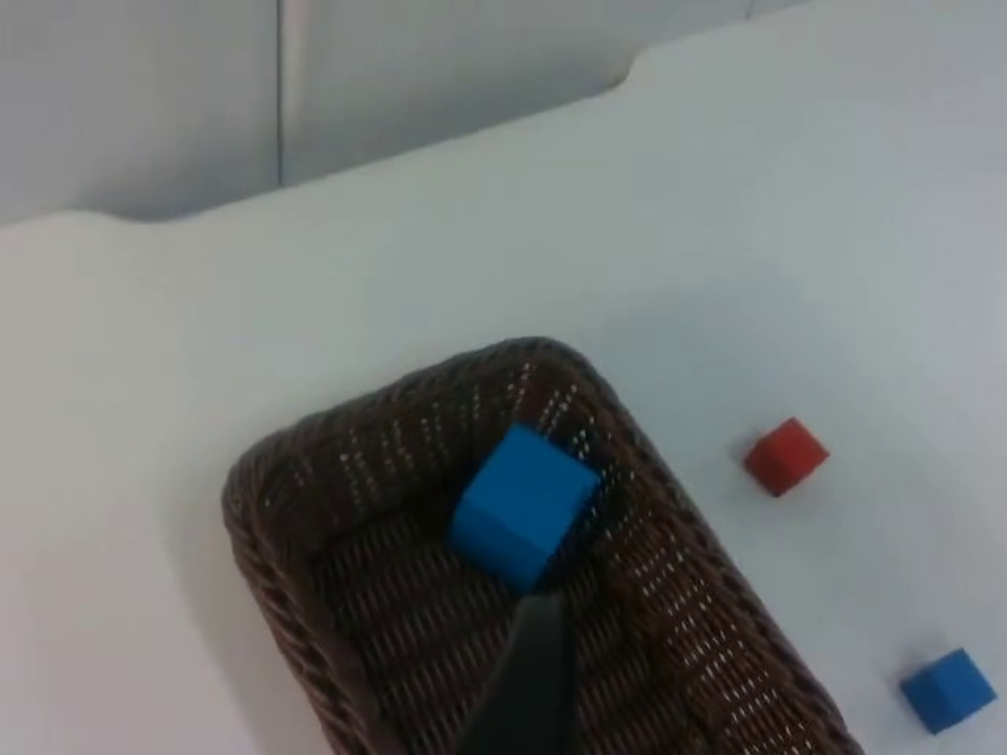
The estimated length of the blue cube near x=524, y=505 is 2.8 inches.
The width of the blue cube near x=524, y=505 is 1.9 inches.
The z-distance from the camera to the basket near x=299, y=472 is 16.6 inches.
